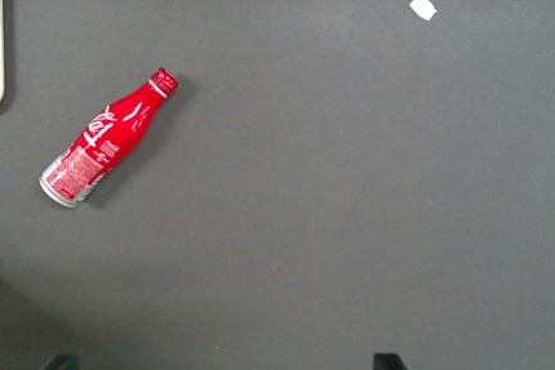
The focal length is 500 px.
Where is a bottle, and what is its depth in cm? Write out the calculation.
Pixel: (119, 126)
Endpoints: (50, 197), (170, 76)
Span in pixels = sqrt((170 - 50)^2 + (197 - 76)^2) = 170 px
Real span ≈ 18.9 cm
Distance = focal length * real span / span in pixels = 500 * 18.9 / 170 = 55.6 cm
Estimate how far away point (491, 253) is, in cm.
60.4
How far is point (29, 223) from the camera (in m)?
0.60
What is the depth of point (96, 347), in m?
0.62
